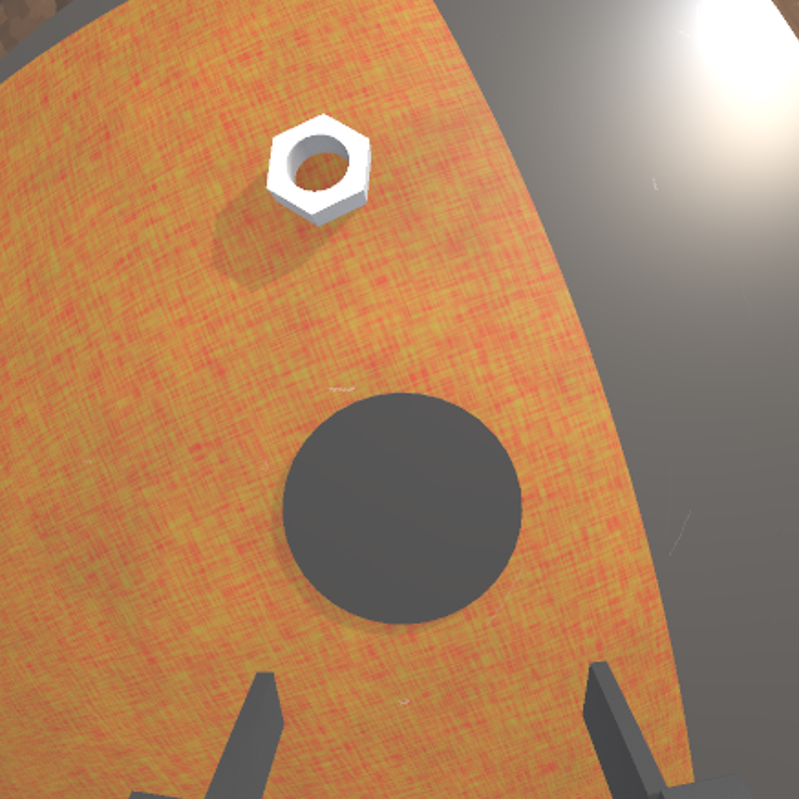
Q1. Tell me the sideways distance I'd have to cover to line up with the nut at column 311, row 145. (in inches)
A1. I'd say 1.6 inches to the left.

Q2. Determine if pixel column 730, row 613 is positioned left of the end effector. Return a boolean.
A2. False

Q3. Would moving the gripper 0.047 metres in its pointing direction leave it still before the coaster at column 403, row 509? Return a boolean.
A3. True

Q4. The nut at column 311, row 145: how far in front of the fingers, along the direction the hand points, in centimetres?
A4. Around 9.8 centimetres forward.

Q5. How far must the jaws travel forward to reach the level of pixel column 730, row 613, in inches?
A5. About 3.9 inches.

